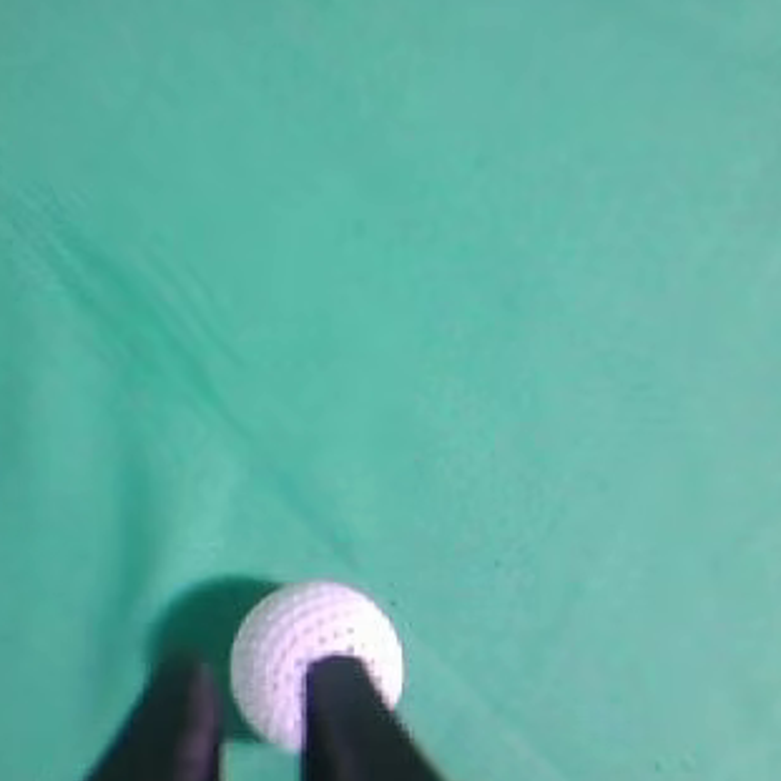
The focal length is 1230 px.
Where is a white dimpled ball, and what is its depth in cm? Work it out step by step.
Pixel: (312, 621)
Edges: (235, 693), (391, 624)
Span in pixels = sqrt((391 - 235)^2 + (693 - 624)^2) = 171 px
Real span: about 4.0 cm
Distance = focal length * real span / span in pixels = 1230 * 4.0 / 171 = 28.8 cm
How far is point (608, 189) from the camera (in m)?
0.33
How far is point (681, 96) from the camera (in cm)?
33.7
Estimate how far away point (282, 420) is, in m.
0.33
